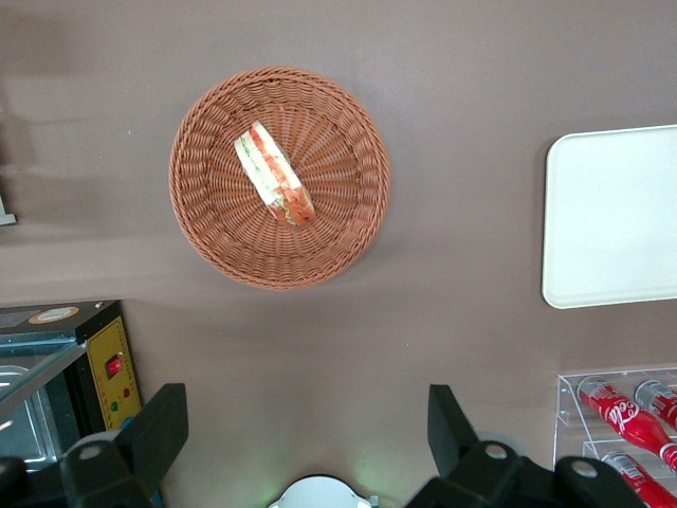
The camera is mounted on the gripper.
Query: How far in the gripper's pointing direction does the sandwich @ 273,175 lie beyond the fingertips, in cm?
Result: 34.8 cm
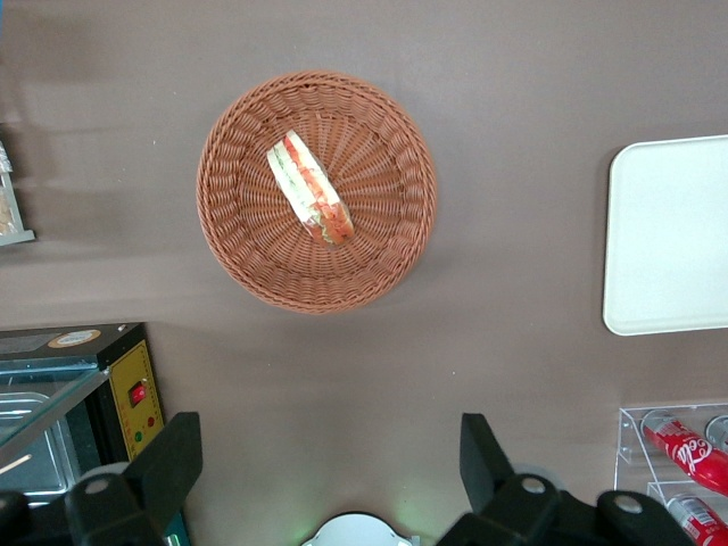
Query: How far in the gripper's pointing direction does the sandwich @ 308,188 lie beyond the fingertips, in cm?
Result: 34.3 cm
